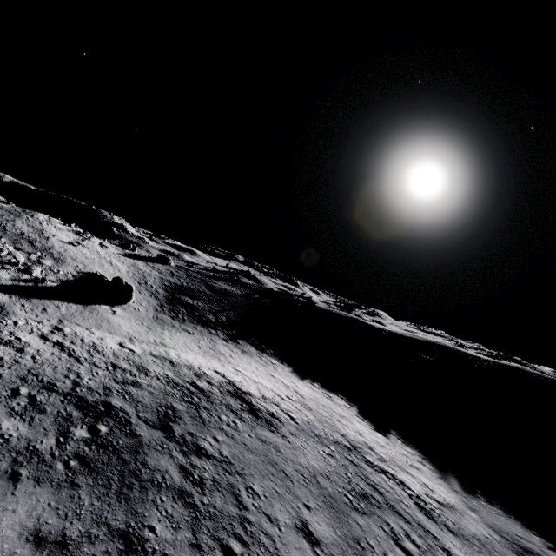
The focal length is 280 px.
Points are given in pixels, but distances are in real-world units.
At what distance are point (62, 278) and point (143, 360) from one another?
16144 mm

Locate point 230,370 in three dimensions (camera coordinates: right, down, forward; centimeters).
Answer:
(-435, 849, 2552)

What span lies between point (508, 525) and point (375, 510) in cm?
1077

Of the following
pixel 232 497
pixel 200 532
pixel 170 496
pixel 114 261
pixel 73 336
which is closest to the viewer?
pixel 200 532

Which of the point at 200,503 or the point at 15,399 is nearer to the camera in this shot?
the point at 200,503

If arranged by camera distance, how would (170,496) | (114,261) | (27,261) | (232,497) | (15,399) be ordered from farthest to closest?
(114,261)
(27,261)
(15,399)
(232,497)
(170,496)

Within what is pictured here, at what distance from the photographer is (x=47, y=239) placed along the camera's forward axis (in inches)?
1367

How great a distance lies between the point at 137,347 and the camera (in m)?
23.5

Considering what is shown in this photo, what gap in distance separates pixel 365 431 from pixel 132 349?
67.0ft

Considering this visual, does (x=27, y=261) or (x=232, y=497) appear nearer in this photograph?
(x=232, y=497)

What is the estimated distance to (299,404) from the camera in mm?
23422

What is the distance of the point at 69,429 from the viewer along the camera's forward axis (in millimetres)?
12445

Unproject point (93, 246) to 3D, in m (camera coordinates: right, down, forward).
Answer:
(-28.12, -4.83, 42.34)

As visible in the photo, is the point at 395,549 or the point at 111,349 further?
the point at 111,349

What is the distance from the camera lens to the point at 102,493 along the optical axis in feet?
33.5

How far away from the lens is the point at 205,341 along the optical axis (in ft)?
103

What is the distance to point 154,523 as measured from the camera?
9.82 meters

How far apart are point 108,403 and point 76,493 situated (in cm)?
548

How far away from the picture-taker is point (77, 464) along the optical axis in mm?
10984

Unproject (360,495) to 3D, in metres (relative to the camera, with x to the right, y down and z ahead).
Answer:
(4.42, 11.72, 14.98)

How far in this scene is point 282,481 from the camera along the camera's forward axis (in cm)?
1382

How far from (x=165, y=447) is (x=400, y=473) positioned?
1548 centimetres

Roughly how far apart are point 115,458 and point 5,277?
22379 millimetres
